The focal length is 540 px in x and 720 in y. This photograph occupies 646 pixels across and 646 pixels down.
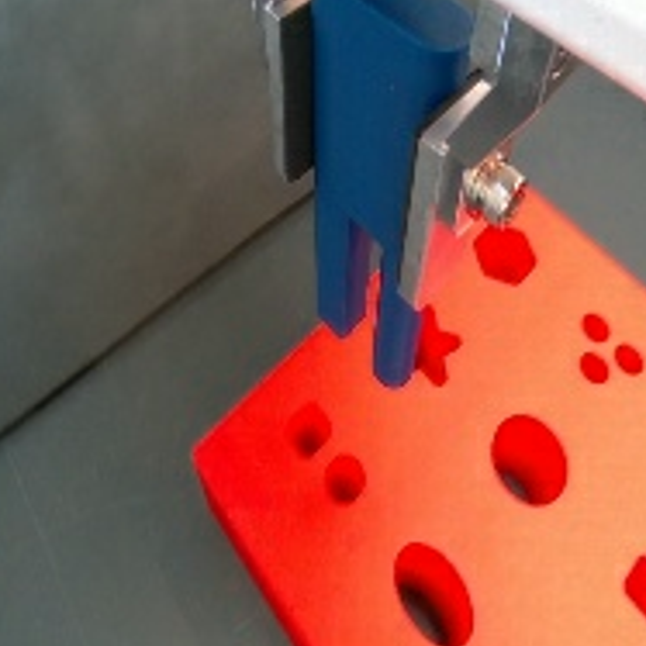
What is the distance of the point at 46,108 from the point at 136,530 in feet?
0.59

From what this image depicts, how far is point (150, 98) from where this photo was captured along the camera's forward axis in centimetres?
32.8

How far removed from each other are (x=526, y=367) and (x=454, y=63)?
190 millimetres

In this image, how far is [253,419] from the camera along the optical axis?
0.855 feet

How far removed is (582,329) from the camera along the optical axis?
28.5cm

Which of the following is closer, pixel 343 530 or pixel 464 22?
pixel 464 22

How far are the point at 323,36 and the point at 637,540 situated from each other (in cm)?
21.5

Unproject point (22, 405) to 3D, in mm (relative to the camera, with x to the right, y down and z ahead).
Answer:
(-171, 35, 308)

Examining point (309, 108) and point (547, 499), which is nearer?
point (309, 108)

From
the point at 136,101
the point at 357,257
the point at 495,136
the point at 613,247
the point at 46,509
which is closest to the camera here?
the point at 495,136

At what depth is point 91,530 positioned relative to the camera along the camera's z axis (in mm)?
286

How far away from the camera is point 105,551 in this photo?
28.1 centimetres

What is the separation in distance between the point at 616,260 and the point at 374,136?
0.31 meters

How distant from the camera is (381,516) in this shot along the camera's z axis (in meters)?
0.24

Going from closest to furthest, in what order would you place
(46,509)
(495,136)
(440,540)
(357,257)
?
(495,136) → (357,257) → (440,540) → (46,509)

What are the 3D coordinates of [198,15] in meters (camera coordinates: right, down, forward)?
(-0.078, -0.144, 0.337)

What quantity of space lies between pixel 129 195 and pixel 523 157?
0.949 feet

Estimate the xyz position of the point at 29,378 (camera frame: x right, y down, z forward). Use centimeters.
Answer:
(-16.7, 2.4, 30.8)

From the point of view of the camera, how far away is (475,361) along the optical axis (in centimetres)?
27.6

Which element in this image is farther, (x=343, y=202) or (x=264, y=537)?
(x=264, y=537)

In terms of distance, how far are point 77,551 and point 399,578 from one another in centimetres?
16.5

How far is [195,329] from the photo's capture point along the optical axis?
342 mm

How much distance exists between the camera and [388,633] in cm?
21.9
